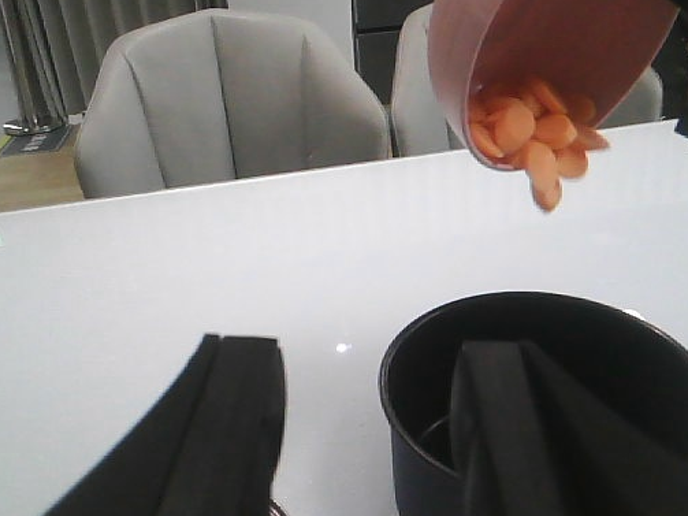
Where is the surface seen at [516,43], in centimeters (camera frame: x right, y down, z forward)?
(8.4, -10.5, 32.2)

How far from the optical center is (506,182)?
0.81 m

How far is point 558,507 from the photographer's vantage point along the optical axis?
0.274 feet

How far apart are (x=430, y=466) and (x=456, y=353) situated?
133 mm

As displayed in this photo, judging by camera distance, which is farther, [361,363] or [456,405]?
[361,363]

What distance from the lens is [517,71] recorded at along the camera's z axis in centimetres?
33.1

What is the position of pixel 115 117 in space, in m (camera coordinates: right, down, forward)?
(-0.344, -0.213, 1.021)

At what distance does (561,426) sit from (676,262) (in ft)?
1.96

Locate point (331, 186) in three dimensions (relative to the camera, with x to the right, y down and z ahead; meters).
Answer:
(-0.015, -0.089, 0.838)

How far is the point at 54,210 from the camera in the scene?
32.13 inches

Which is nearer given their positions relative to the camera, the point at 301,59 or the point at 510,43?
the point at 510,43

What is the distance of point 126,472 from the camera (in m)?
0.08

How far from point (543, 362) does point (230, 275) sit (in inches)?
22.40

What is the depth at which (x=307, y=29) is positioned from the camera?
3.705 feet

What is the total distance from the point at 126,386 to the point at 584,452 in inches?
18.95

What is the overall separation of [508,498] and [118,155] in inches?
40.11

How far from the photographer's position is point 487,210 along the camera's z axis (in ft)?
2.45

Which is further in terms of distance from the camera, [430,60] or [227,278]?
[227,278]

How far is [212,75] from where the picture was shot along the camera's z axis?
44.03 inches

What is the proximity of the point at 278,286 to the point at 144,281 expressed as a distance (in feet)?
0.44

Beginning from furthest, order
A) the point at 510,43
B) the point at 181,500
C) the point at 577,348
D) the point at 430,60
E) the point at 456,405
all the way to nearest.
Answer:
the point at 577,348 → the point at 510,43 → the point at 430,60 → the point at 456,405 → the point at 181,500

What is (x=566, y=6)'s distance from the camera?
0.31 metres

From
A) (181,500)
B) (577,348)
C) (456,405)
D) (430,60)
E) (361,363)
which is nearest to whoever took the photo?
(181,500)
